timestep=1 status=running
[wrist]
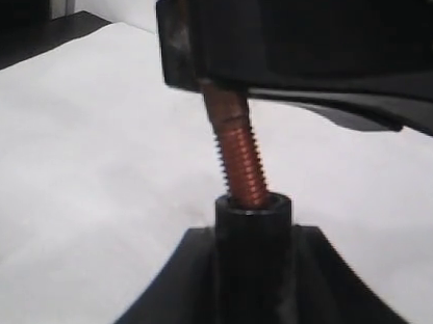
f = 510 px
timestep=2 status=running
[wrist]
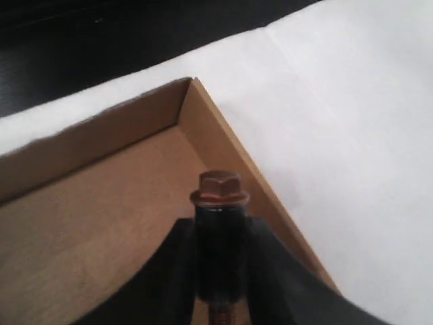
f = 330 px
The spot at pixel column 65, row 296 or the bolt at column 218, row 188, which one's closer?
the bolt at column 218, row 188

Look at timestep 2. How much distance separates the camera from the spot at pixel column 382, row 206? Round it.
22 centimetres

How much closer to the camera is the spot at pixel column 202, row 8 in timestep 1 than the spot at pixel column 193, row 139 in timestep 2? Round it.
10 centimetres

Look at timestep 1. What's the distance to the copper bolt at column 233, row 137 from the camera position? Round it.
11 centimetres

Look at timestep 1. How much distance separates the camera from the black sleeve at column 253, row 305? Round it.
11 centimetres

